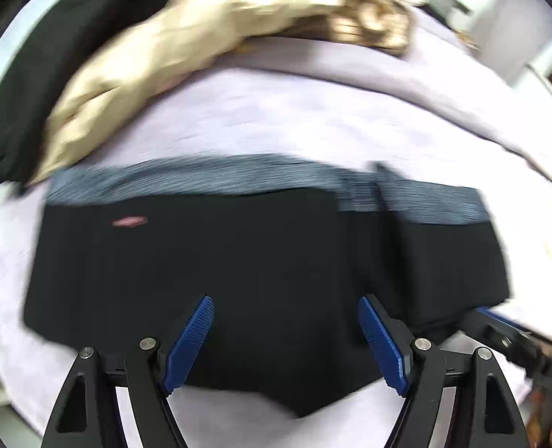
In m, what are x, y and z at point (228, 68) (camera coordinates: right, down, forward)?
(-0.068, -0.217, 0.266)

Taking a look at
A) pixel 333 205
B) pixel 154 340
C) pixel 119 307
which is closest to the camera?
pixel 154 340

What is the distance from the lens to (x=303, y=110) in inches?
9.91

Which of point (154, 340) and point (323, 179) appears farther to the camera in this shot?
point (323, 179)

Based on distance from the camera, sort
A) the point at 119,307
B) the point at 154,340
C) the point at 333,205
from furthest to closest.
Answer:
the point at 333,205, the point at 119,307, the point at 154,340

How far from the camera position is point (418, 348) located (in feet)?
0.20

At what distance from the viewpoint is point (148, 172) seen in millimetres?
197

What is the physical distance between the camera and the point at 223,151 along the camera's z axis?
0.22m

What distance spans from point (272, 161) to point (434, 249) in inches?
6.71

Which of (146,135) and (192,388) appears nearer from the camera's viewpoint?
(192,388)

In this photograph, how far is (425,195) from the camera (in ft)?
0.68

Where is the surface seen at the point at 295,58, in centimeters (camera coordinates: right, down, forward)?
(2.9, -26.1, 29.6)

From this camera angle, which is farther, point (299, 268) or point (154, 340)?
point (299, 268)

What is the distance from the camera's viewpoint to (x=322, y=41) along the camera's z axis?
306mm

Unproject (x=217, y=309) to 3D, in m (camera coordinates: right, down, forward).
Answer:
(-0.043, 0.062, 0.159)

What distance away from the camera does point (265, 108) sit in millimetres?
244

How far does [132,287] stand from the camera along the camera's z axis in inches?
6.06

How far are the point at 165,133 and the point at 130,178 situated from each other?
2.37 inches

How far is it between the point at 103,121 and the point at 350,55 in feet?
1.27

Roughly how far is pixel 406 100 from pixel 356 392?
16.17 inches

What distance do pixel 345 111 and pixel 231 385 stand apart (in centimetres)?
32.0

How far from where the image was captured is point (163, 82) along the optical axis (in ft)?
0.72

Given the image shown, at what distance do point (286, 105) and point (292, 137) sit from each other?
5.2cm
